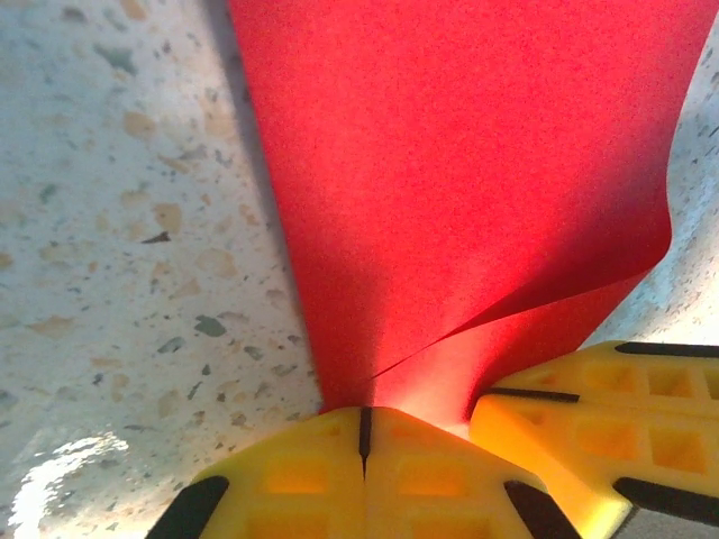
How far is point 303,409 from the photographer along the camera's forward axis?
0.084m

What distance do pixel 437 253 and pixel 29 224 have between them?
2.35 inches

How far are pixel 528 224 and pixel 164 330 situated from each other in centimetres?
6.9

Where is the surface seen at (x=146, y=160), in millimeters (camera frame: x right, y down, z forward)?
(-25, -13, 50)

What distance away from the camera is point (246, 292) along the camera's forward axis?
6.5 centimetres

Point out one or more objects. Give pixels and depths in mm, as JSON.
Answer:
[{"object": "sheet", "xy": [449, 168], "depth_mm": 71}]

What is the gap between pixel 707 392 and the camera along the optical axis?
0.093 metres

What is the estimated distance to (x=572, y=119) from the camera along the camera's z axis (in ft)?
0.261

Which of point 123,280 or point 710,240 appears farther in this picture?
point 710,240

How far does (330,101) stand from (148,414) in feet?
0.176

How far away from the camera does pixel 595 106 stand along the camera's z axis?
0.081 meters

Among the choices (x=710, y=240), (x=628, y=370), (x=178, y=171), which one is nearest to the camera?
(x=178, y=171)

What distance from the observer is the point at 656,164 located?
10.0 cm

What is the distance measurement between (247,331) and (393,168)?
34 millimetres

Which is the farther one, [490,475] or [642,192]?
[642,192]

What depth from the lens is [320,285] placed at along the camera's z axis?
0.070 meters

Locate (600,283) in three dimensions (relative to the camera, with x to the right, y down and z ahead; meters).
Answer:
(0.062, 0.004, 0.111)

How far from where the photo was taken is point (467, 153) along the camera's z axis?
2.82 inches
